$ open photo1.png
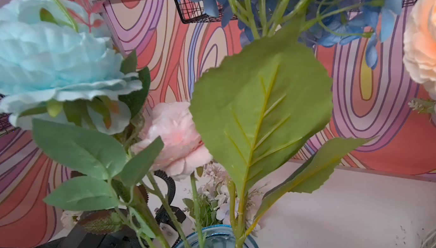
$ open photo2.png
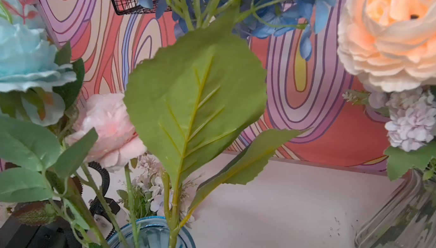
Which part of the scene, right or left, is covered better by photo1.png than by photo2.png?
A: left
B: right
A
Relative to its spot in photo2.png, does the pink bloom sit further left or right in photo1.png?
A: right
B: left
A
